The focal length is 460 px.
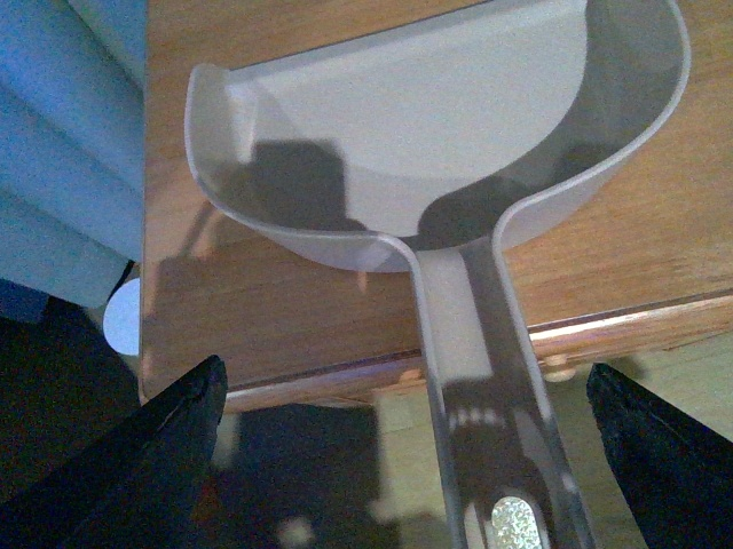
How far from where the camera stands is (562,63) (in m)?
0.241

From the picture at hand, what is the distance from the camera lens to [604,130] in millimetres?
221

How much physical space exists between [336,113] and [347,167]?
3.6cm

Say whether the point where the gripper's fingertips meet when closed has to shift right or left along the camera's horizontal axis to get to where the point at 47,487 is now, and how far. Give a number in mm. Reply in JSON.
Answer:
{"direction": "left", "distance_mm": 53}

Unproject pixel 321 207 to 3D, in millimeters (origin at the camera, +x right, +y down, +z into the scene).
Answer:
(-23, -38, 239)

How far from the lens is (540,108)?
9.29 inches

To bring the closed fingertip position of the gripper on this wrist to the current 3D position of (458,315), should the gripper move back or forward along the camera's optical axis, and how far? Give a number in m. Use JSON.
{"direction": "forward", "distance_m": 0.041}

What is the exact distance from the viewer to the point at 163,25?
308 mm

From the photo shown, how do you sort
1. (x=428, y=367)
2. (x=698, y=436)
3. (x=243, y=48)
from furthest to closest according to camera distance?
(x=243, y=48), (x=428, y=367), (x=698, y=436)

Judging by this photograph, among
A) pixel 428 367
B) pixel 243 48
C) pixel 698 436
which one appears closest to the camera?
pixel 698 436

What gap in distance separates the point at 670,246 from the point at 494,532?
0.518 feet

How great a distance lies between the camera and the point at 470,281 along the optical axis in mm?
149

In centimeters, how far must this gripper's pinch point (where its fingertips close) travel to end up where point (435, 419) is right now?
2.4

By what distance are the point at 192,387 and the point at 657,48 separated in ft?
0.760

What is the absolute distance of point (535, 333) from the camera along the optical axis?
20.2 centimetres

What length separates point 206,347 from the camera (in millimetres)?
227

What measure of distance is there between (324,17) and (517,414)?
265mm

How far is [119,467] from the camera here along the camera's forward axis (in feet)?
0.220

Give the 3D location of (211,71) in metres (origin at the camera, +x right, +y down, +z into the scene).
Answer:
(-0.088, -0.119, 0.258)

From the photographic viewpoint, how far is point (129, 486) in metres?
0.067

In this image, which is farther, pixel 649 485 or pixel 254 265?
pixel 254 265

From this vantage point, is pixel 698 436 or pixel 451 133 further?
pixel 451 133

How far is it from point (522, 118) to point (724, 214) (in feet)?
0.332

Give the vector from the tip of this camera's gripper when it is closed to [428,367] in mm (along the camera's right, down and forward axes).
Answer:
(8, 2, 23)

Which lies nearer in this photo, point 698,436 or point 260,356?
point 698,436

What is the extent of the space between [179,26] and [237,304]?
20.6 cm

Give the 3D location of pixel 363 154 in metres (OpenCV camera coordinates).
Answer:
(-0.001, -0.068, 0.246)
